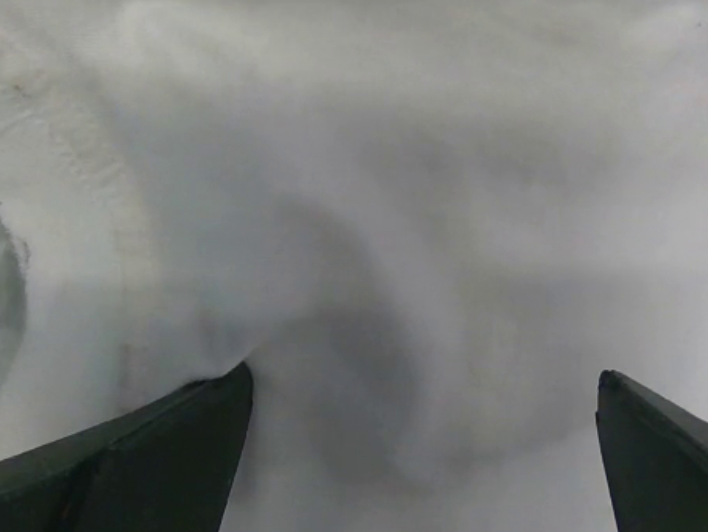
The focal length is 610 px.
**Question:** At what distance from the camera does the cloth near <440, 177> appear in m? Round it. Format: JSON
**Answer:** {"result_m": 0.16}

**Question:** Does the direction the gripper faces take it within 0.01 m of the cloth near <440, 177>? Format: JSON
**Answer:** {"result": false}

